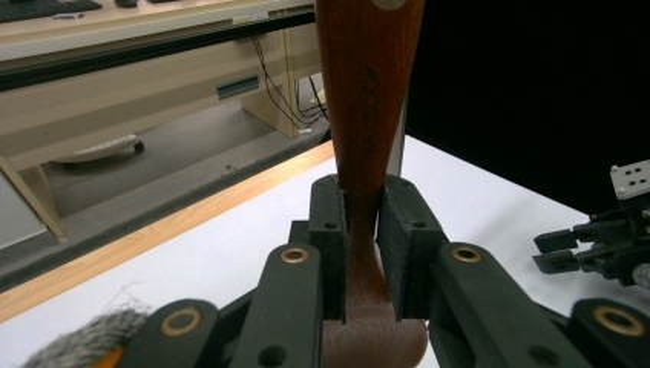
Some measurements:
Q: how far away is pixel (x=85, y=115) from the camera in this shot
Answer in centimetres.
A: 121.5
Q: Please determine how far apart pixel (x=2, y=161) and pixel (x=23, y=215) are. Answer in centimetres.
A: 22.3
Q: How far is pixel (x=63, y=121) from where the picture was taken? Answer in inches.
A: 46.5
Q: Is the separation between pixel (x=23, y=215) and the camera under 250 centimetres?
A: yes
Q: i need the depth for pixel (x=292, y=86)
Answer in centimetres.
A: 170.8
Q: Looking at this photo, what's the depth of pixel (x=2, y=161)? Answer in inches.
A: 43.6
